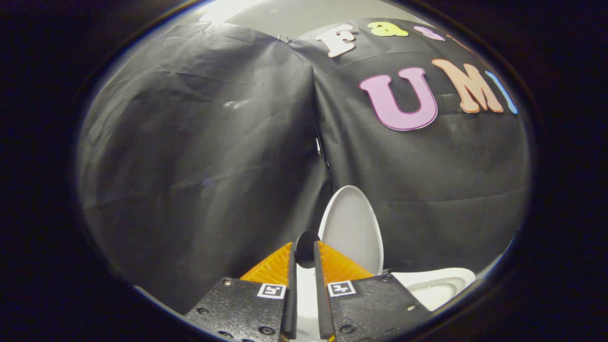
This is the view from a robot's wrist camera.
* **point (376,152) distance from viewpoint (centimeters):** 50.9
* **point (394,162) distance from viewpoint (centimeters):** 47.5
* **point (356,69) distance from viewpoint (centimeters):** 49.8
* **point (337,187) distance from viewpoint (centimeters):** 56.1
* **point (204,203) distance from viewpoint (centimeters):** 27.4
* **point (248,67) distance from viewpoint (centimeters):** 41.0
